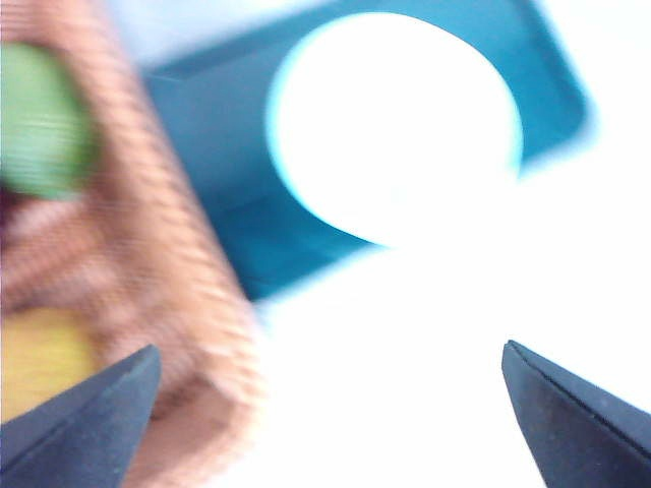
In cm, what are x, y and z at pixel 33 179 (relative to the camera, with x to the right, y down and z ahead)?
(-14.5, -3.2, 22.4)

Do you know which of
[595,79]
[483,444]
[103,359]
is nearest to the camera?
[103,359]

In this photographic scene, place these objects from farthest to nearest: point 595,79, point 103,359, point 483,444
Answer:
point 595,79, point 483,444, point 103,359

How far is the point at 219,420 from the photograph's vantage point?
0.734ft

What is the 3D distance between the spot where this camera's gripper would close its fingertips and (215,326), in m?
0.11

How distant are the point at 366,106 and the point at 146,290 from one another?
168 mm

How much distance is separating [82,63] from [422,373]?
0.827ft

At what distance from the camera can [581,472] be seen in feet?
0.29

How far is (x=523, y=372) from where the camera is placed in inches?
4.26

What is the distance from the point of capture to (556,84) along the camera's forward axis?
1.035 feet

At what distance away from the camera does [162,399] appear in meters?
0.26

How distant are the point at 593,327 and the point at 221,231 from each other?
0.24 metres

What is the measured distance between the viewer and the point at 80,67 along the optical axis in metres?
0.23

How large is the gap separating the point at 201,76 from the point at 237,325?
165mm

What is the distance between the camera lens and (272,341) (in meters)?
0.28

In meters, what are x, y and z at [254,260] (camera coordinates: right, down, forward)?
(-0.048, 0.010, 0.280)

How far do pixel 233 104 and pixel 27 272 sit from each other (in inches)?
6.01

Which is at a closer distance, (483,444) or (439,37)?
(439,37)

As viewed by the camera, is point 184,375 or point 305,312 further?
point 305,312

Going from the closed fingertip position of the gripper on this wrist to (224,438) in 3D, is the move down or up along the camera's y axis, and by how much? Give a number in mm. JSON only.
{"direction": "down", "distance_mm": 57}

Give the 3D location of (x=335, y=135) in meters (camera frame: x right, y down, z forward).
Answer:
(0.001, -0.067, 0.282)

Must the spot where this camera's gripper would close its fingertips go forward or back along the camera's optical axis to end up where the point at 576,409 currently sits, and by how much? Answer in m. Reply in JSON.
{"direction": "back", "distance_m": 0.034}

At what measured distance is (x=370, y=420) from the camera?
0.28m

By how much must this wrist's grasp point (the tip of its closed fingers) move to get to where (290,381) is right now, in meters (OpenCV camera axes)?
(-0.027, 0.052, 0.152)

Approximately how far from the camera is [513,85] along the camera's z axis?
312mm

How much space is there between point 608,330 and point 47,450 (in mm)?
319
